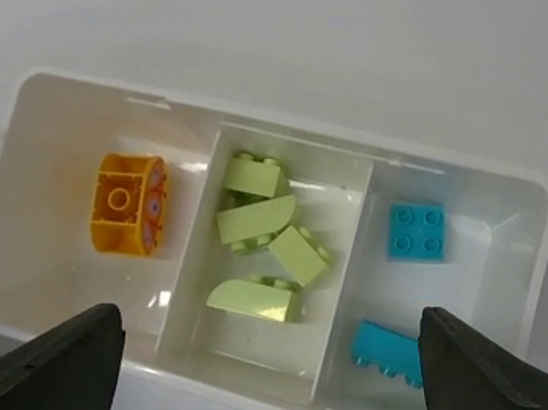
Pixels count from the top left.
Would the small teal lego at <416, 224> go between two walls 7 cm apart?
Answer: yes
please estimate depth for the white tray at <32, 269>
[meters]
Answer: 0.368 m
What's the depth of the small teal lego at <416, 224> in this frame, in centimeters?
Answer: 36.2 cm
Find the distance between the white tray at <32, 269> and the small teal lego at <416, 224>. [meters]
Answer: 0.228 m
